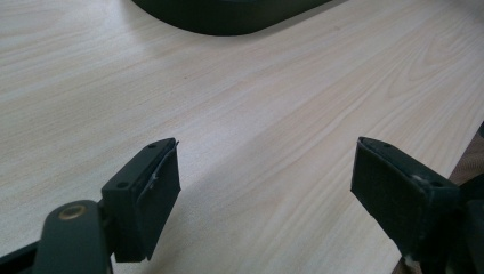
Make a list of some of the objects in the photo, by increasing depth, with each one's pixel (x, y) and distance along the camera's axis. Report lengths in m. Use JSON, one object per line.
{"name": "black plastic object", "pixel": [72, 241], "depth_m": 0.063}
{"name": "black plastic object", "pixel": [140, 196], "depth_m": 0.081}
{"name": "black plastic object", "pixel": [409, 200], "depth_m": 0.082}

